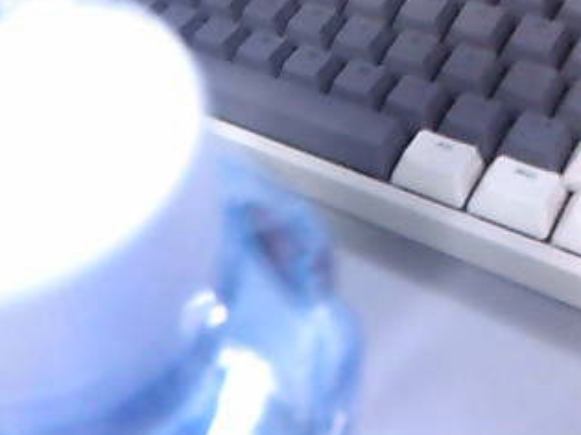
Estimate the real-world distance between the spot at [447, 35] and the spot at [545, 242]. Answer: approximately 9 centimeters
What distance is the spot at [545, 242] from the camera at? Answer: approximately 26 centimeters
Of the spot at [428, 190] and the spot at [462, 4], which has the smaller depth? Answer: the spot at [428, 190]
